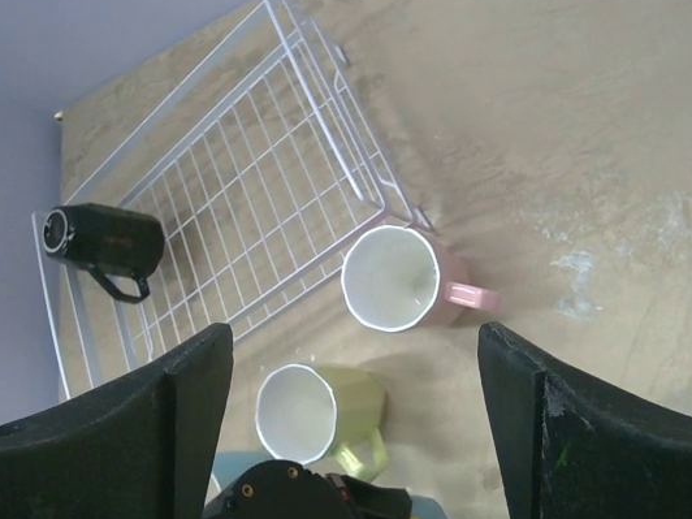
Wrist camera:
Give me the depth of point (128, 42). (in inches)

roughly 29.5 inches

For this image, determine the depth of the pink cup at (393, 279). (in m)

roughly 0.461 meters

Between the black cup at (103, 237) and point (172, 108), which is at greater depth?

point (172, 108)

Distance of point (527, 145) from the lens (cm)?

roughly 46.2 centimeters

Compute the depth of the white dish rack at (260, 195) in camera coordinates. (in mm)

roughly 621 millimeters

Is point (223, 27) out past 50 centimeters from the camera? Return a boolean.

true

